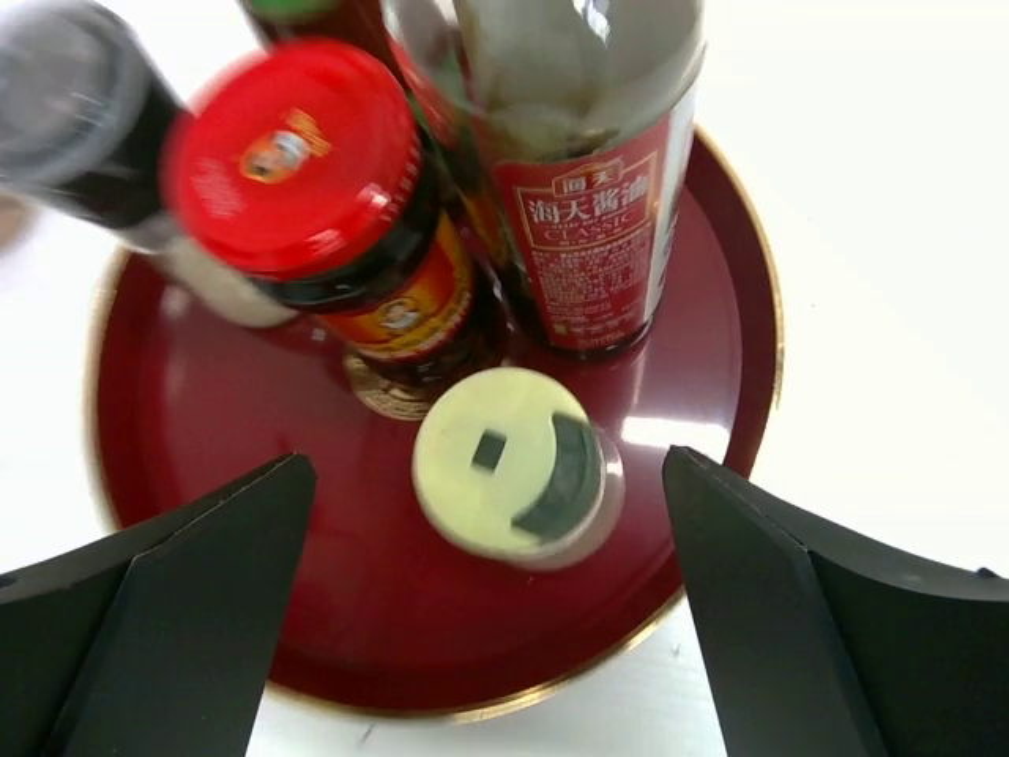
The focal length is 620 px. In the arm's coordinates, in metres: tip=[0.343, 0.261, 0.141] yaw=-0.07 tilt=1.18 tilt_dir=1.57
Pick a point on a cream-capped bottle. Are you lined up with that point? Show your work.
Cream-capped bottle: pixel (513, 466)
Spot straight below the gripper: (491, 468)
Offset right in the image ≈ 0.005 m
Offset up in the image ≈ 0.000 m
Image right, in the arm's axes = (cos(yaw), sin(yaw)) = (cos(-0.07), sin(-0.07)) = (0.998, -0.070)
Image up, in the arm's axes = (-sin(yaw), cos(yaw)) = (0.070, 0.998)
Move = offset right × image right + offset up × image up = 0.005 × (0.998, -0.070) + 0.000 × (0.070, 0.998) = (0.005, 0.000) m
Target = tip + move = (0.343, 0.261) + (0.005, 0.000) = (0.348, 0.261) m
Length of the move = √(0.005² + 0.000²) = 0.005 m
Lined up (within 0.02 m)? 0.005 < 0.02, so yes
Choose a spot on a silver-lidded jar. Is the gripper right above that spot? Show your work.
Silver-lidded jar: pixel (63, 96)
Spot straight below the gripper: (491, 468)
Offset right in the image ≈ -0.119 m
Offset up in the image ≈ 0.105 m
Image right, in the arm's axes = (cos(yaw), sin(yaw)) = (cos(-0.07), sin(-0.07)) = (0.998, -0.070)
Image up, in the arm's axes = (-sin(yaw), cos(yaw)) = (0.070, 0.998)
Move = offset right × image right + offset up × image up = -0.119 × (0.998, -0.070) + 0.105 × (0.070, 0.998) = (-0.111, 0.113) m
Target = tip + move = (0.343, 0.261) + (-0.111, 0.113) = (0.232, 0.374) m
Length of the move = √((-0.111)² + 0.113²) = 0.158 m
Lined up (within 0.02 m)? 0.158 ≥ 0.02, so no
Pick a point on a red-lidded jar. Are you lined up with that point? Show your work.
Red-lidded jar: pixel (300, 156)
Spot straight below the gripper: (491, 468)
Offset right in the image ≈ -0.042 m
Offset up in the image ≈ 0.073 m
Image right, in the arm's axes = (cos(yaw), sin(yaw)) = (cos(-0.07), sin(-0.07)) = (0.998, -0.070)
Image up, in the arm's axes = (-sin(yaw), cos(yaw)) = (0.070, 0.998)
Move = offset right × image right + offset up × image up = -0.042 × (0.998, -0.070) + 0.073 × (0.070, 0.998) = (-0.037, 0.076) m
Target = tip + move = (0.343, 0.261) + (-0.037, 0.076) = (0.306, 0.337) m
Length of the move = √((-0.037)² + 0.076²) = 0.085 m
Lined up (within 0.02 m)? 0.085 ≥ 0.02, so no
